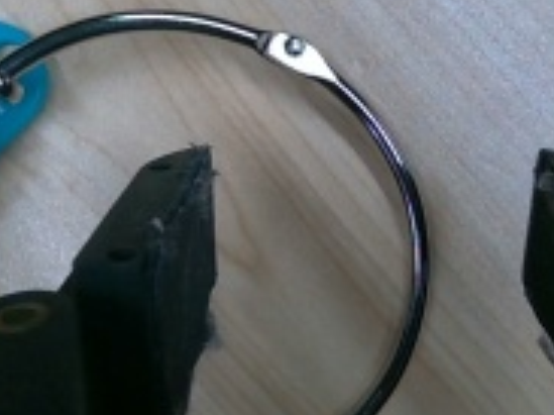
Relative to the camera, pixel (307, 43) sits at a depth of 12.0 cm.
The image puts pixel (476, 365) at a depth of 12.4 cm.
Along the camera's viewing axis, pixel (313, 313) is 12.3 cm out.
